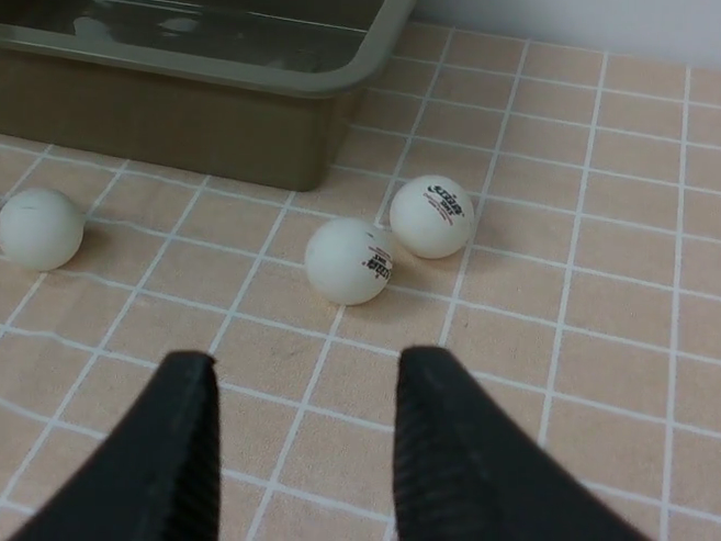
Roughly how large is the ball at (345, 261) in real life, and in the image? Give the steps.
Actual span ≈ 4.0 cm
Opposite edges: (304, 261), (392, 261)
Apparent span = 392 − 304 = 88 px
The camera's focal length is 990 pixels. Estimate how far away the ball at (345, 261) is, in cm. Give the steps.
Depth = focal length × actual span ÷ apparent span = 990 × 4.0 ÷ 88 = 45.0 cm
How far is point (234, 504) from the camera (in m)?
0.38
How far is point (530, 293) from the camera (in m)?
0.47
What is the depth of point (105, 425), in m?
0.41
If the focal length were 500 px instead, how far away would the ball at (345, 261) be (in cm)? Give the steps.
Depth = focal length × actual span ÷ apparent span = 500 × 4.0 ÷ 88 = 22.7 cm
